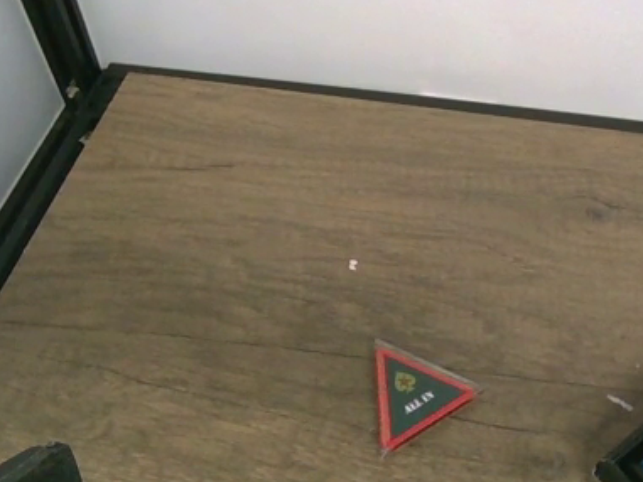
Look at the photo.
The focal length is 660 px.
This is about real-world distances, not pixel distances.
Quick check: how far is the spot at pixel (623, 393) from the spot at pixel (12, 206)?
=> 45.6cm.
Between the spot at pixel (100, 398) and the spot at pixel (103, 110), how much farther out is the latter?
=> 16.6cm.
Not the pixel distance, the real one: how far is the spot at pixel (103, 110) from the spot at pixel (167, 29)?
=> 8.5cm.
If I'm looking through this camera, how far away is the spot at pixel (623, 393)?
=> 36.9cm.
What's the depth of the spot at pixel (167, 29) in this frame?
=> 55.8cm.
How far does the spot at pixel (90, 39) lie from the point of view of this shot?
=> 58.3cm.
